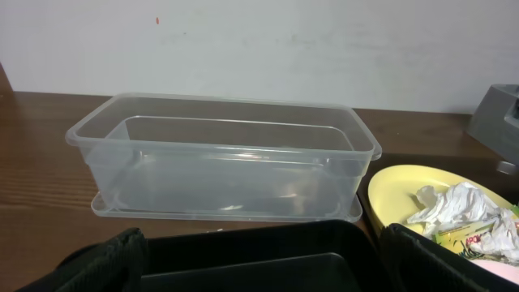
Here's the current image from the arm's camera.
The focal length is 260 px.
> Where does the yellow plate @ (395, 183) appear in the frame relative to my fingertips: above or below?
Above.
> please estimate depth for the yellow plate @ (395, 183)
About 370 millimetres.
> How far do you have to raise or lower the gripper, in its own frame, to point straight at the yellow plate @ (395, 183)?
Down: 138 millimetres.
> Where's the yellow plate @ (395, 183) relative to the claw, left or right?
Right.
